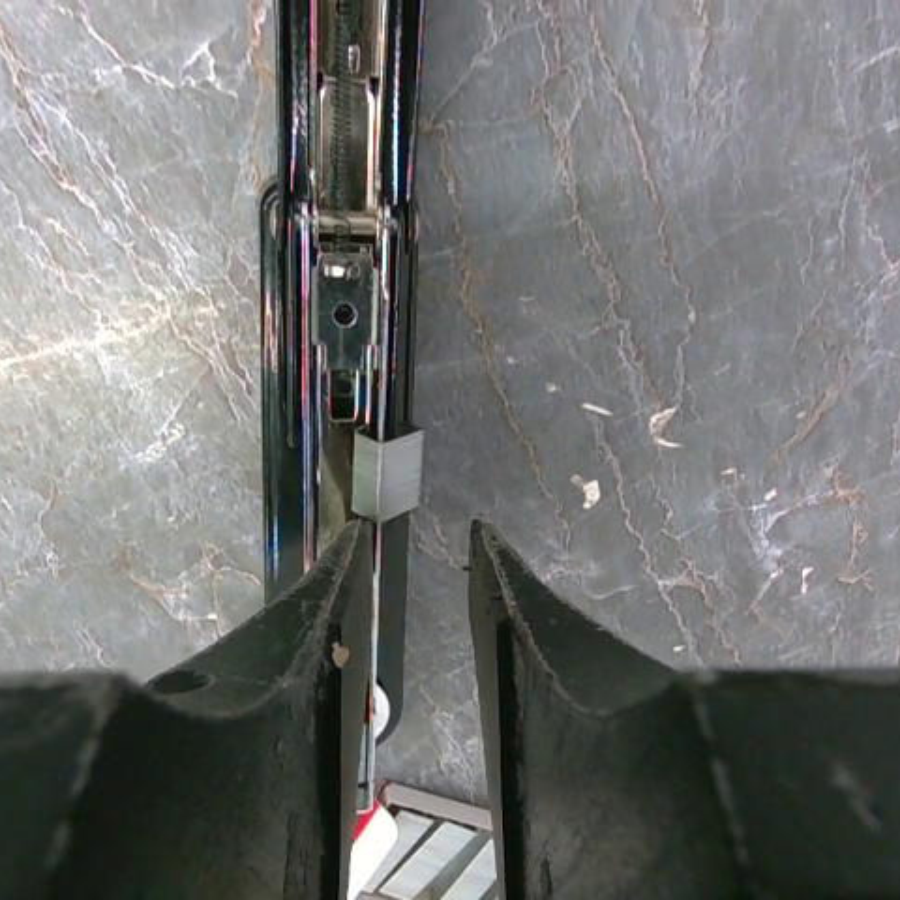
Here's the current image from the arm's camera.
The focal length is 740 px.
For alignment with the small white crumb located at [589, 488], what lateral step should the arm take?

0.044 m right

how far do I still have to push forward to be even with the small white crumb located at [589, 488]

0.031 m

